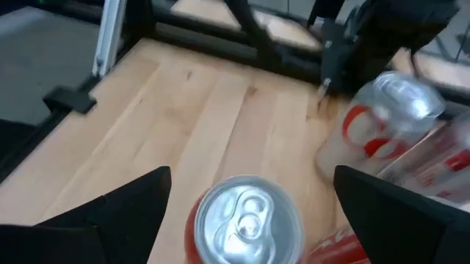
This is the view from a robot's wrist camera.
(1) Taking error as where the robot ended minus where it should be, in image x increasing rightward: if it should be at the red can at pixel column 338, row 249 but ended at the silver-and-red can at pixel column 431, row 169, is the error positive or negative?
Solution: positive
(2) Which of the silver-and-red can at pixel column 431, row 169 or the red can at pixel column 338, row 249 would a right-to-left scan of the image pass over second?
Solution: the red can
(3) Moving the silver cola can at pixel column 387, row 119 away from the photo's centre by pushing: which side is the pusher on, right or left?
Solution: left
(4) In OpenGL-style texture coordinates with v = 0 at the bottom of the image, which has the greater v, the red can at pixel column 338, row 249 or the silver-and-red can at pixel column 431, row 169?
Solution: the silver-and-red can
(5) Suppose the gripper grabbed at its current spot and missed the silver cola can at pixel column 387, row 119; from the camera's view, was the silver cola can at pixel column 387, row 119 to the left or right of the miss?
Solution: right
